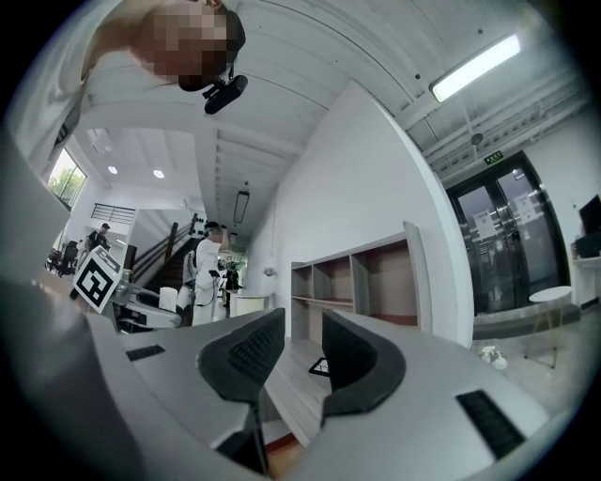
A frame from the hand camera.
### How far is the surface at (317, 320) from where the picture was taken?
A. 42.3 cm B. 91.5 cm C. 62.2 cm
B

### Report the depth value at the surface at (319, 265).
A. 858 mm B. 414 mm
A

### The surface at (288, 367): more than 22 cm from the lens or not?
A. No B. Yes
B

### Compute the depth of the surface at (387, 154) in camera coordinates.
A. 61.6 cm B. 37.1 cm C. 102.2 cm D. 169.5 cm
A

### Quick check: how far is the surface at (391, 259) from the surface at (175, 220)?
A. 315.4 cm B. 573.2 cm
B

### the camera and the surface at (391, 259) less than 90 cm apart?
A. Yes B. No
A

